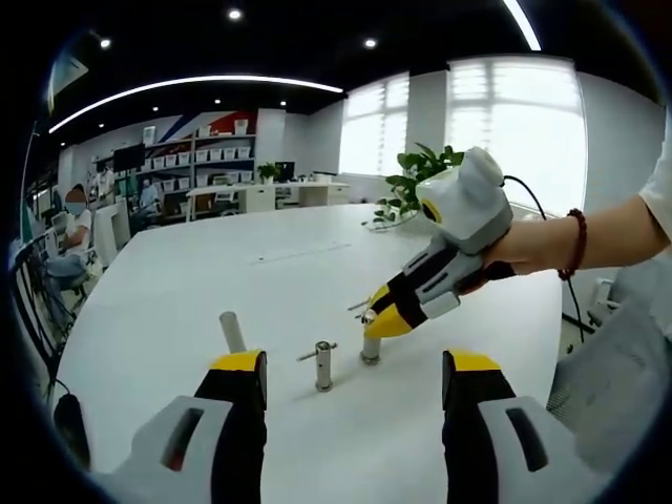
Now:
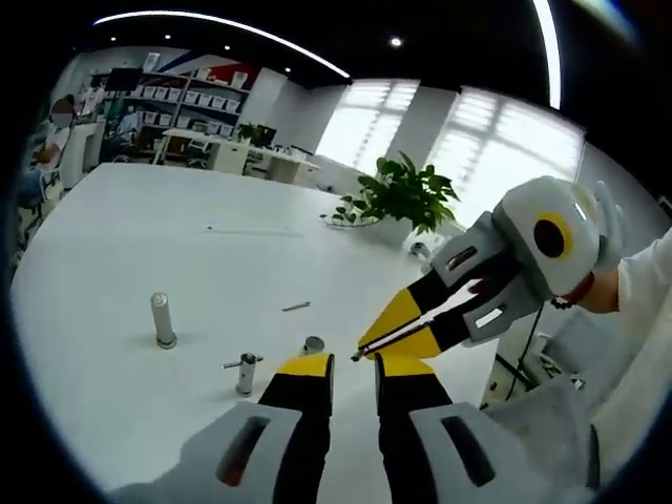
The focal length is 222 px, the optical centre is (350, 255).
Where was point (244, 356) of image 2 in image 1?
[318, 345]
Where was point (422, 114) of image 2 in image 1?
[424, 103]
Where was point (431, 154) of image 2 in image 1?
[446, 138]
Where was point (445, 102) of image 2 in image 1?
[440, 83]
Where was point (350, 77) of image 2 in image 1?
[343, 91]
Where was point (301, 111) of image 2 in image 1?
[311, 137]
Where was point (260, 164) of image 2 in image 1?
[290, 198]
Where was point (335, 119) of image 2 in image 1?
[345, 134]
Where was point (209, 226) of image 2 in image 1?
[259, 257]
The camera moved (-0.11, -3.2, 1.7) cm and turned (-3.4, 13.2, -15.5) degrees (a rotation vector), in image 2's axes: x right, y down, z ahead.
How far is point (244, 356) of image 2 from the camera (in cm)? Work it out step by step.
Match in image 1: (318, 345)
Lens distortion: too large to triangulate
Depth by eye: about 15.4 cm
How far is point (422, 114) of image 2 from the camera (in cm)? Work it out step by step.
Match in image 1: (424, 103)
Lens distortion: too large to triangulate
Depth by eye: about 252.4 cm
